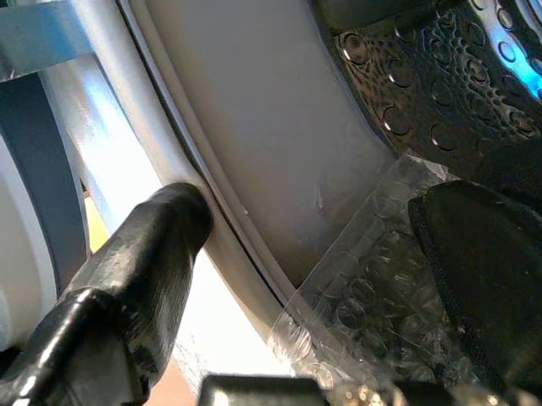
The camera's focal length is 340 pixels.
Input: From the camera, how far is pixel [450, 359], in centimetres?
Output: approximately 8.4 centimeters
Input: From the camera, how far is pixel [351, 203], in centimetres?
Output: approximately 12.6 centimeters
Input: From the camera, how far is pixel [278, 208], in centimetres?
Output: approximately 11.0 centimeters
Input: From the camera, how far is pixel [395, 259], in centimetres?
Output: approximately 10.6 centimeters
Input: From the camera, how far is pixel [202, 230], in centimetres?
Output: approximately 8.8 centimeters
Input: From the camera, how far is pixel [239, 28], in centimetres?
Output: approximately 10.9 centimeters
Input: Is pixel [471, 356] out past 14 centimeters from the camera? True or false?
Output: false
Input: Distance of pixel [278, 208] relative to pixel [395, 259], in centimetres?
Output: approximately 4.0 centimeters
